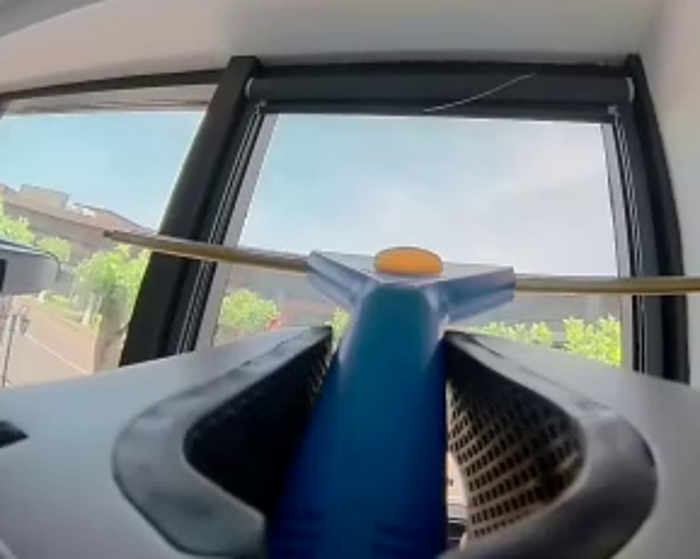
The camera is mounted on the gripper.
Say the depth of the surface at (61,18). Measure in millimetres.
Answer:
681 mm
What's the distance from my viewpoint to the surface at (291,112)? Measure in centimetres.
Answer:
75.8 cm
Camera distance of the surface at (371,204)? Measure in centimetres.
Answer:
82.8 cm
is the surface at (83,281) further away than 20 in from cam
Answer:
Yes
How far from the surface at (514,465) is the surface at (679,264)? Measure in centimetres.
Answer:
60.0 cm
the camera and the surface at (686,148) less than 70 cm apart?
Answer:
Yes
